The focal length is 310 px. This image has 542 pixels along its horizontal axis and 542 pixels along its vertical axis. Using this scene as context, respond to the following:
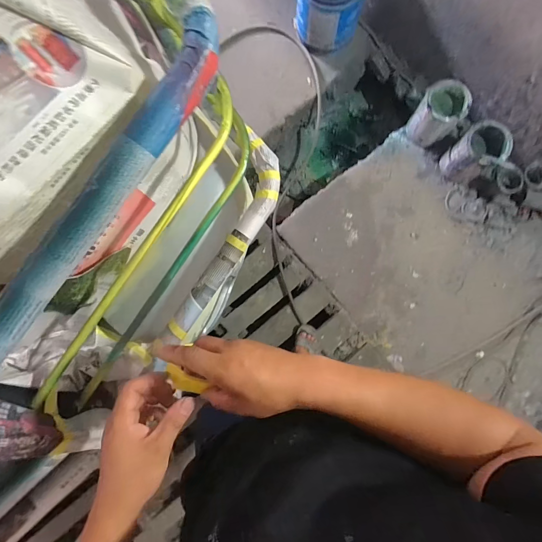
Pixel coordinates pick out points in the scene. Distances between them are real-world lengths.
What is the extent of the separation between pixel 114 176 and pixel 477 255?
58.89 inches

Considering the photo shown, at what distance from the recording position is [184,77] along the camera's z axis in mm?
307

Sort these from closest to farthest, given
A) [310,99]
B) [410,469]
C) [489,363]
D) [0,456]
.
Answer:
[410,469] → [0,456] → [489,363] → [310,99]

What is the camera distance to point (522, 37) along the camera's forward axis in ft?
3.500

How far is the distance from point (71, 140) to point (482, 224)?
1.550 metres

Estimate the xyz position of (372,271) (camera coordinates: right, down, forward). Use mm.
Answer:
(443, 1, 1357)

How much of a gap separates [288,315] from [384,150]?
853mm

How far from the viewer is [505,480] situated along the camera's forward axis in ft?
0.865

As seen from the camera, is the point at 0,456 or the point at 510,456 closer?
the point at 510,456

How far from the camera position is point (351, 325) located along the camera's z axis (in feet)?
4.280

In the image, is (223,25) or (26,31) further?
(223,25)

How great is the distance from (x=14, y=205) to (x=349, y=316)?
47.06 inches

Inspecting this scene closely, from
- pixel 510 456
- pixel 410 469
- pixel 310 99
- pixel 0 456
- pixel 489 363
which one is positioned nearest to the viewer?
pixel 510 456

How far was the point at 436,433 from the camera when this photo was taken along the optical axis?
0.943 feet

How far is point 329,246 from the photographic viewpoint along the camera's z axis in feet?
4.445

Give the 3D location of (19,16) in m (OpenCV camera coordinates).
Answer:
(-0.219, -0.222, 0.270)

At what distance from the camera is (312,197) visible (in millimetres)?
1369

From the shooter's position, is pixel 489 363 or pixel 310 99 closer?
pixel 489 363

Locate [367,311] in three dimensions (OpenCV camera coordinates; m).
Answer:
(0.414, 0.174, 1.328)

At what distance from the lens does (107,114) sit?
0.320 m

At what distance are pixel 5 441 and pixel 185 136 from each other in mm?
459

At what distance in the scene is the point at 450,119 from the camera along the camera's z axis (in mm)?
1233

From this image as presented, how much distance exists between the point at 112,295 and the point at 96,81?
24.7 centimetres
